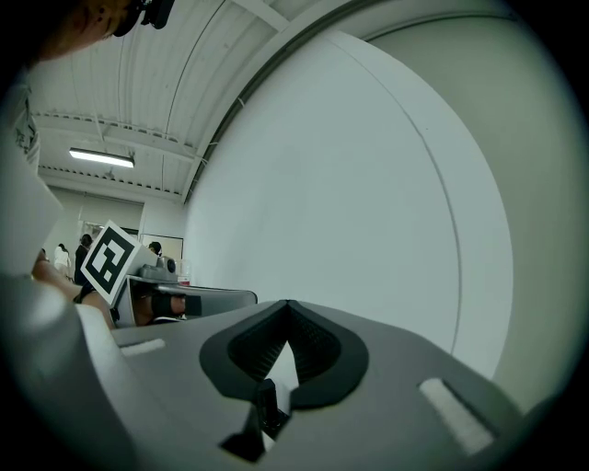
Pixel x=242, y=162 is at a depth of 673 millimetres.
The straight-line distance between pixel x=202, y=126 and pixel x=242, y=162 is 1406 millimetres.
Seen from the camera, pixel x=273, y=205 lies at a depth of 420 millimetres.
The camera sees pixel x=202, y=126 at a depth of 1269 millimetres.
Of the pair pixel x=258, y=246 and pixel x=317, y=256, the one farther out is pixel x=258, y=246.
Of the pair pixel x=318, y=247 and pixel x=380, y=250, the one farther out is pixel x=318, y=247.
